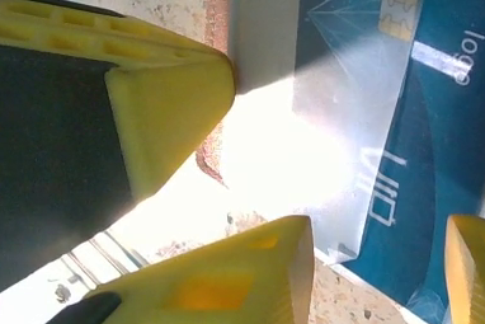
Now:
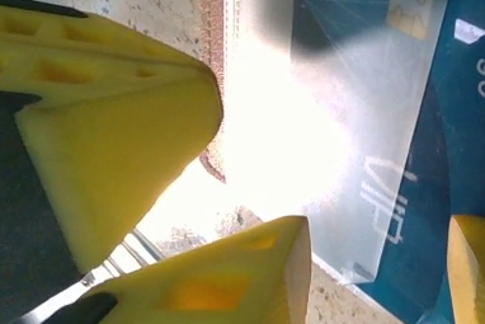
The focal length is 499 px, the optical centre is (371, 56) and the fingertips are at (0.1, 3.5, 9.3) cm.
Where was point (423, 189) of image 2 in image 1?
[411, 173]
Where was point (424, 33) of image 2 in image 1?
[409, 35]
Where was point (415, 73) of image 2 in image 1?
[403, 69]
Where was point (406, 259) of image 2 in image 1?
[399, 240]
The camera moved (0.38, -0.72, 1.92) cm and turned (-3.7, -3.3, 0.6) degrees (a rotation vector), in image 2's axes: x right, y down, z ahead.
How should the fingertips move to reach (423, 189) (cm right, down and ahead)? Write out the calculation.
Match in image 1: (411, 173)
Lens distortion: small
Corrected for the turn = (411, 173) rotated by (3.7, 3.3, -0.6) degrees = (440, 140)
Shift in y = 140 - 189 = -49 px
Pixels from centre = 140 - 56 = 84 px
Depth = (focal length · move down - pixels from centre · move ahead) / shift = (499 · (-0.72) - 84 · 1.92) / (-49) = (-359.28 - 161.28) / (-49) = -520.56 / (-49) = 10.6 cm
Right of the camera = (x - centre x) · depth / focal length = (423 - 371) · 10.6 / 499 = 1.1 cm
Down from the camera = (y - centre y) · depth / focal length = (189 - 56) · 10.6 / 499 = 2.8 cm
From the fingertips = (right, down, depth) - fingertips = (1.1, 2.8, 10.6) - (0.1, 3.5, 9.3) = (1.0, -0.7, 1.3) cm
If I closed now, would that point be between the fingertips? maybe
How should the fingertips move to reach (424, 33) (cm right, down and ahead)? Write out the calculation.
Match in image 1: (409, 35)
Lens distortion: small
Corrected for the turn = (409, 35) rotated by (3.7, 3.3, -0.6) degrees = (438, 2)
Shift in y = 2 - 33 = -31 px
Pixels from centre = 2 - 56 = -54 px
Depth = (focal length · move down - pixels from centre · move ahead) / shift = (499 · (-0.72) - (-54) · 1.92) / (-31) = (-359.28 - (-103.68)) / (-31) = -255.6 / (-31) = 8.2 cm
Right of the camera = (x - centre x) · depth / focal length = (424 - 371) · 8.2 / 499 = 0.9 cm
Down from the camera = (y - centre y) · depth / focal length = (33 - 56) · 8.2 / 499 = -0.4 cm
From the fingertips = (right, down, depth) - fingertips = (0.9, -0.4, 8.2) - (0.1, 3.5, 9.3) = (0.8, -3.9, -1.1) cm
If I closed now, would that point be between the fingertips? no
